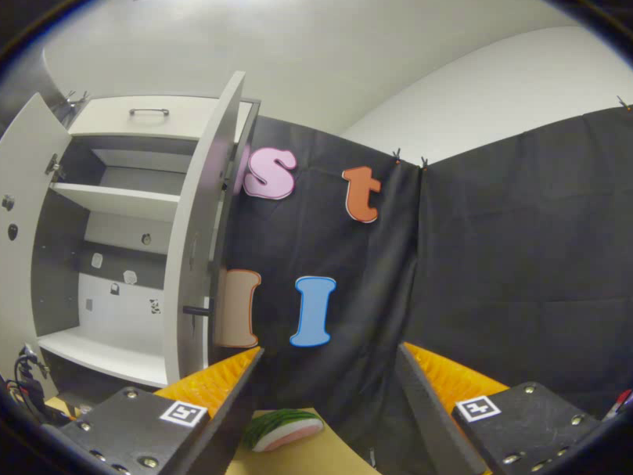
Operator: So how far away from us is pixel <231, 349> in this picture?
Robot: Approx. 25.3 inches
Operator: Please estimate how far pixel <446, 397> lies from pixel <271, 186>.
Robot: Approx. 29.8 inches
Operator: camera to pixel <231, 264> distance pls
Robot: Approx. 27.2 inches
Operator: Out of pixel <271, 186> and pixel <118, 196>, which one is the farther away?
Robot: Pixel <271, 186>
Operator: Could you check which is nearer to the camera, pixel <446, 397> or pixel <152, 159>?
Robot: Pixel <446, 397>
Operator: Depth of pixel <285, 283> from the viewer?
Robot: Approx. 28.8 inches
